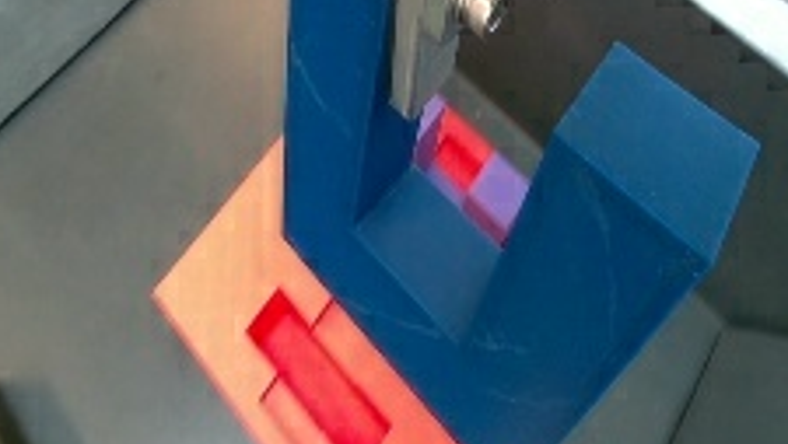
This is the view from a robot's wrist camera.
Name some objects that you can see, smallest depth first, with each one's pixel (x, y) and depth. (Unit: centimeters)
- purple block: [495, 197], 34.4 cm
- purple block: [432, 117], 36.5 cm

